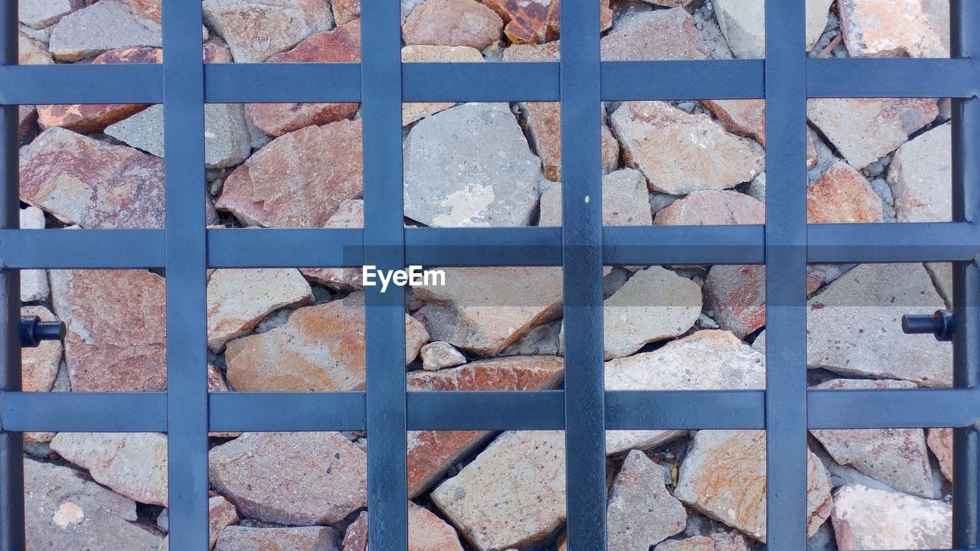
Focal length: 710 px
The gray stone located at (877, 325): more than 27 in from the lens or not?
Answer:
No
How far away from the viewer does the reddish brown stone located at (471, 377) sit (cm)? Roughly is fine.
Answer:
53
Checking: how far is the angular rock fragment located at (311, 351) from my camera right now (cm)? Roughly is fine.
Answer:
53
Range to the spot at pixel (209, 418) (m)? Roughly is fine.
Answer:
0.36
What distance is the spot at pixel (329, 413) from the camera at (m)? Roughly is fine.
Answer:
0.37
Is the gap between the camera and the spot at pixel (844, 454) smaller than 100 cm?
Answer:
Yes
